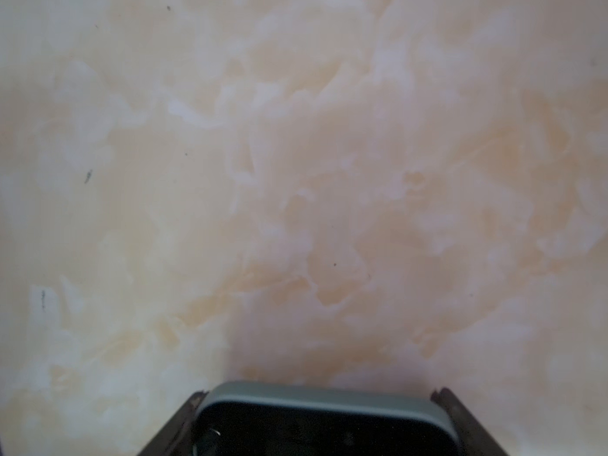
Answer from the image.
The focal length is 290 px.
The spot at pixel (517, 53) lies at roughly 10 cm from the camera.
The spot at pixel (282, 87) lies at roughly 11 cm from the camera.
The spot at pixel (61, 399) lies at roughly 12 cm from the camera.
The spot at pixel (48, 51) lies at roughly 12 cm from the camera.
